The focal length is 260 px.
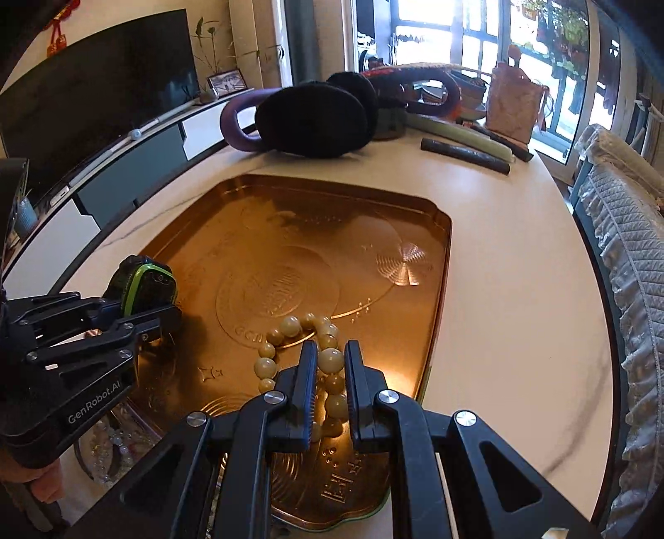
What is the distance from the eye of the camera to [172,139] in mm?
908

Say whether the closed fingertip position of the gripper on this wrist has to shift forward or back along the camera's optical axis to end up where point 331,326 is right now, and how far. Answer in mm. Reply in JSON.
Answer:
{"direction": "forward", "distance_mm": 23}

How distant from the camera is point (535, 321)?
0.15 metres

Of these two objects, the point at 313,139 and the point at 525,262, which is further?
the point at 313,139

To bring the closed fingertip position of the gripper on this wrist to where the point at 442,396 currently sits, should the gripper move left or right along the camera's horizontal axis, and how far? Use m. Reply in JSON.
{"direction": "right", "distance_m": 0.063}

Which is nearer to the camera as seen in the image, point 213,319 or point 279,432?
point 279,432

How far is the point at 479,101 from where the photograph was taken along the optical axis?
446mm

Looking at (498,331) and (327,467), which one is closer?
(327,467)

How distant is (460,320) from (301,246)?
0.442 ft

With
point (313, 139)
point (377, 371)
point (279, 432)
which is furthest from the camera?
point (313, 139)

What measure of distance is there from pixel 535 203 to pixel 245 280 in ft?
1.20

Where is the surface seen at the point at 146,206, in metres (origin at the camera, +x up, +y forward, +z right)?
(0.111, 0.294, -0.271)

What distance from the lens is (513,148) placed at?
0.36 m

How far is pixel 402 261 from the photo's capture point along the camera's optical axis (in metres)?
0.19

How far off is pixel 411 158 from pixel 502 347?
284 millimetres

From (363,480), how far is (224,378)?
9.9 centimetres

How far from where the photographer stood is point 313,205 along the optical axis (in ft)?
0.80

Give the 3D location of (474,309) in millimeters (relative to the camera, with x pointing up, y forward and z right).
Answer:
(-19, 161, 103)

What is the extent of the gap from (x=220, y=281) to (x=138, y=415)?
12.2 centimetres

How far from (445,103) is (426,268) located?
40.9cm

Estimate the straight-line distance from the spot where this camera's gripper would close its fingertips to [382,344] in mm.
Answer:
36

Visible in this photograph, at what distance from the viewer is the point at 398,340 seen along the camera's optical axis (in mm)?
150

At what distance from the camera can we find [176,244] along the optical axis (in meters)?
0.22

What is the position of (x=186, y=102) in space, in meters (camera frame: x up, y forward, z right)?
(0.993, 0.980, -0.792)

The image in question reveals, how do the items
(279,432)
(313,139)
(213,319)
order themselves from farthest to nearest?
(313,139) → (213,319) → (279,432)

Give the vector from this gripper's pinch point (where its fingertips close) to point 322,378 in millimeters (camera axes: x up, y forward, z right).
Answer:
(-14, -1, -5)

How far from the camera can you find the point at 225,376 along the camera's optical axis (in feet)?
0.46
